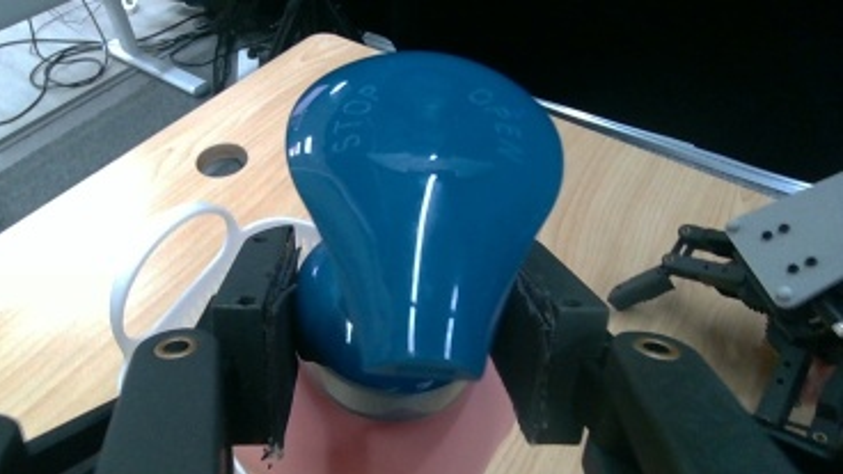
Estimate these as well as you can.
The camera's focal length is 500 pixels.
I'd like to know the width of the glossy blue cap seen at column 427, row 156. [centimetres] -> It measures about 3.7 cm.
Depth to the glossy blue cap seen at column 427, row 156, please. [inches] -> That's 2.9 in.
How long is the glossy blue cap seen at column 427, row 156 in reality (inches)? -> Estimated 2.1 in.
